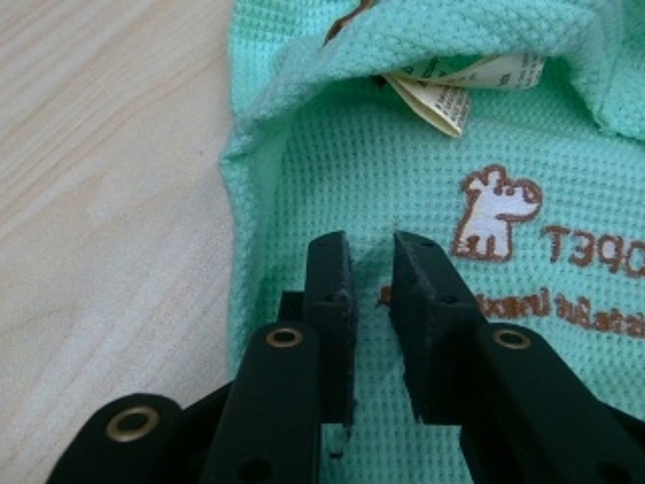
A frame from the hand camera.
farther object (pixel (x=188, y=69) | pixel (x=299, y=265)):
pixel (x=188, y=69)
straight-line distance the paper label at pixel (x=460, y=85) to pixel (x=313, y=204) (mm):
46
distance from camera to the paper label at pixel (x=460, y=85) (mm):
104
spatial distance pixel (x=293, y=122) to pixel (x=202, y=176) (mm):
33
